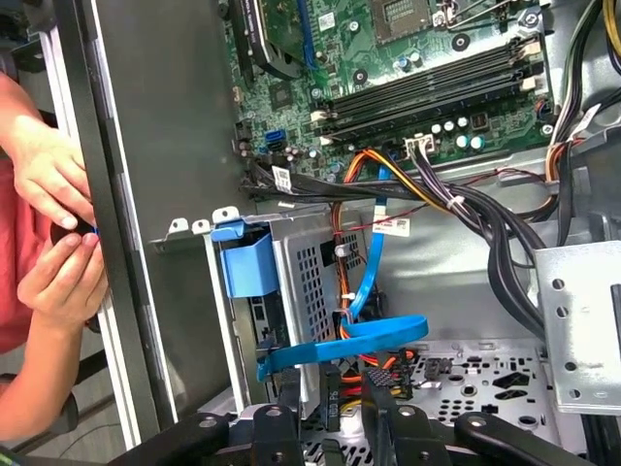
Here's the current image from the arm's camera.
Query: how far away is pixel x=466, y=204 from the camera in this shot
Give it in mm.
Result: 230 mm
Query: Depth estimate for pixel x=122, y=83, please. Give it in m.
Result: 0.225 m
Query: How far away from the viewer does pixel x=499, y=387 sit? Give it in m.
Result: 0.245 m
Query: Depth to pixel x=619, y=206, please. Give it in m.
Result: 0.151 m
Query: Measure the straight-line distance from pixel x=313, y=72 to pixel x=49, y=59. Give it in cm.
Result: 40.2 cm
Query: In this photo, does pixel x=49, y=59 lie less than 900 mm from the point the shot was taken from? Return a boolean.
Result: true
